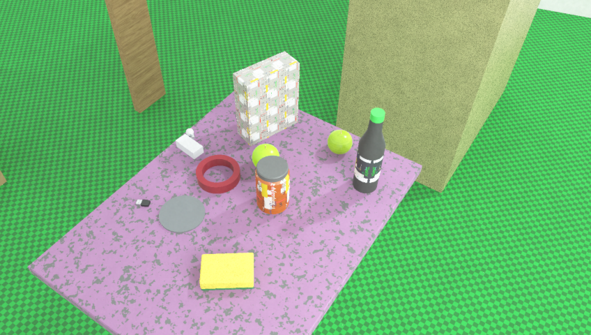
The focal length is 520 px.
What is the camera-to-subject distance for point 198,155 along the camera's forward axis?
1.313 m

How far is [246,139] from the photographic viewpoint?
1345 millimetres

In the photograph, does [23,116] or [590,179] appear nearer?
[590,179]

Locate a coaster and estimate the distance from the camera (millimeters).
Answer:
(182,213), 1189 millimeters

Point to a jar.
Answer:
[272, 184]

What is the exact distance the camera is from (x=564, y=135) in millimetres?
2590

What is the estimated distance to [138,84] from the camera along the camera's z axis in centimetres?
252.7

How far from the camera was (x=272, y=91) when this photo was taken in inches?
49.85

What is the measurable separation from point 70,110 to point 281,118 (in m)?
1.701

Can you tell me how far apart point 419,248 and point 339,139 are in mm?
1003

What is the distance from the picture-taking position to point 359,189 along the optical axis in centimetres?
124.2

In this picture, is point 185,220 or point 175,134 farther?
point 175,134

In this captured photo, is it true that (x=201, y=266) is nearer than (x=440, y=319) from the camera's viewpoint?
Yes

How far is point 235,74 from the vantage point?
1.228 metres

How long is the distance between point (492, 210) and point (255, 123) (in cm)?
138.8

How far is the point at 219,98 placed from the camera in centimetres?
272.3

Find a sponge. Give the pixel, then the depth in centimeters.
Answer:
(226,271), 106.1 centimeters

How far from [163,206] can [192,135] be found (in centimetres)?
22.8

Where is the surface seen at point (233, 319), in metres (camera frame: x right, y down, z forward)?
(-0.122, 0.299, 1.022)

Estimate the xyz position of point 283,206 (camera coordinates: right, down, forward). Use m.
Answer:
(-0.028, 0.088, 1.183)
